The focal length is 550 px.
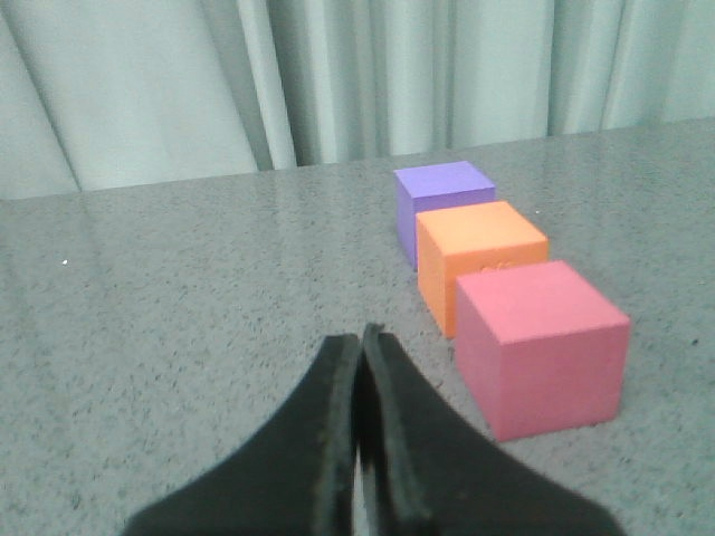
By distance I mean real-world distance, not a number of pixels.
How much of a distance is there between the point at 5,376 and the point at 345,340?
311mm

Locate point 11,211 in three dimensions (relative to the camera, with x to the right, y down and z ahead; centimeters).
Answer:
(-36.6, -3.3, 58.4)

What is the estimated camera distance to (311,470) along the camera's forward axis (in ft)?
0.220

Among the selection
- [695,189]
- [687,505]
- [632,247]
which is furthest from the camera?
[695,189]

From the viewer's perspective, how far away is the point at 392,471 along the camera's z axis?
7.1cm

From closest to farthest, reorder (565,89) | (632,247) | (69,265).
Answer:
(632,247) → (69,265) → (565,89)

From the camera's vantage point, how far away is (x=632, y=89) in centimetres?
66.6

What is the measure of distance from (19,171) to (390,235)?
42.2 cm

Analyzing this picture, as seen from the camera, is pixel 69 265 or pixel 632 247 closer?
pixel 632 247

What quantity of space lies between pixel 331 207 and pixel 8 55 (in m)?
0.351

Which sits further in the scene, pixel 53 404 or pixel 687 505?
pixel 53 404

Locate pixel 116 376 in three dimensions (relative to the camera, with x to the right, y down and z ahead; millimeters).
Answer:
(-143, 79, 326)

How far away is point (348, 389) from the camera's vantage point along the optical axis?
93 mm

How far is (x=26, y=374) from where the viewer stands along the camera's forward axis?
1.099 ft

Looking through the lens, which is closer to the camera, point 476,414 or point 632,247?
point 476,414

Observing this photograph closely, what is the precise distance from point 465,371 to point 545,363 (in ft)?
0.190

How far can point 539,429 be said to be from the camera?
25.9 cm

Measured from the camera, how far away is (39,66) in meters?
0.562

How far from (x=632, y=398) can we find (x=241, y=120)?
48.7 centimetres

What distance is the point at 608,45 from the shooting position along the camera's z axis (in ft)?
2.086

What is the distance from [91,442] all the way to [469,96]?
542 millimetres

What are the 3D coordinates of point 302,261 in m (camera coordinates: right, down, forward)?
(-0.045, 0.015, 0.434)

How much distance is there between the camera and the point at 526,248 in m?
0.308
